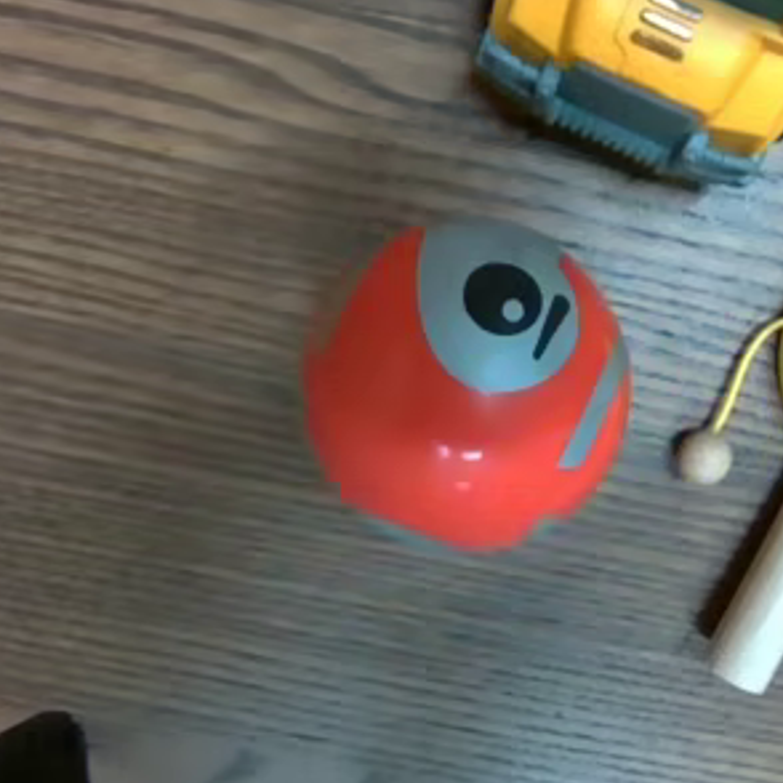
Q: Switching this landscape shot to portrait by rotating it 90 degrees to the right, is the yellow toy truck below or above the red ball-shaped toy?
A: below
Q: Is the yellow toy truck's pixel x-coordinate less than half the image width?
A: no
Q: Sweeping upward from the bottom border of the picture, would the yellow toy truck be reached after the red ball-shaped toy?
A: yes
